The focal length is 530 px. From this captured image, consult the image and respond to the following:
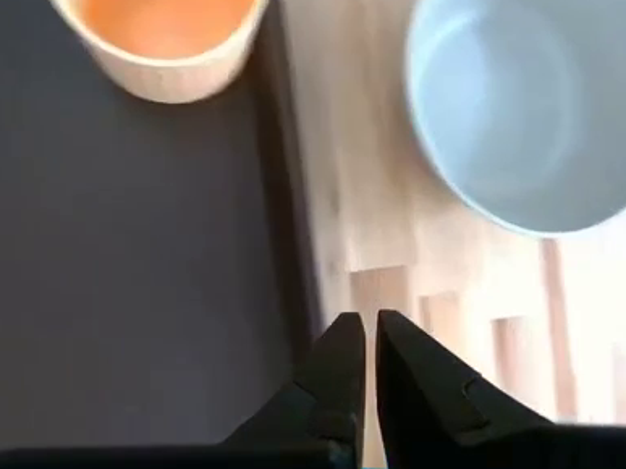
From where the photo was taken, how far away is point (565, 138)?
1.147ft

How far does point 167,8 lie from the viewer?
0.288m

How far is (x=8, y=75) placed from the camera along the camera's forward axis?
0.895 feet

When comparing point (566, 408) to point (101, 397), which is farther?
point (566, 408)

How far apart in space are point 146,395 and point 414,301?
0.168 meters

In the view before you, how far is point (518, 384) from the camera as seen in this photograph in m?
0.345

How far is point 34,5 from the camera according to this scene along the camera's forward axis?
275 mm

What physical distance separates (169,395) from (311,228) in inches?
4.83

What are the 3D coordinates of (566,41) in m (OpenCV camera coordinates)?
(0.165, -0.126, 0.340)

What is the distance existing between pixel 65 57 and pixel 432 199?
225 millimetres

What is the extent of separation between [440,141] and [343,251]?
0.093 m

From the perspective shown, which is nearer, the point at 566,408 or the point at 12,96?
the point at 12,96

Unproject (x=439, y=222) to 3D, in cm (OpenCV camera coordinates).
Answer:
(8.0, -0.8, 33.1)

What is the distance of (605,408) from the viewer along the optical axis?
360mm

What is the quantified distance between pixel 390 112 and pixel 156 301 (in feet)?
0.584

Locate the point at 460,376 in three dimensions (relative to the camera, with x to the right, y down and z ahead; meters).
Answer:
(0.021, 0.020, 0.073)

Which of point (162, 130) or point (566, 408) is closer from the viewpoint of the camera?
point (162, 130)

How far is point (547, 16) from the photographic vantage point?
0.336 meters

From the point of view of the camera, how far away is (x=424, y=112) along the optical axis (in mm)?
327

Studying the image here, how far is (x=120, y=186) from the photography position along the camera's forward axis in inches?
11.23

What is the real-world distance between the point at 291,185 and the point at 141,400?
0.476ft

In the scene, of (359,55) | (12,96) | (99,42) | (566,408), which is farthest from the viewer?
(566,408)

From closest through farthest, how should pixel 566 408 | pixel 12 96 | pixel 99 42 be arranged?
pixel 99 42, pixel 12 96, pixel 566 408
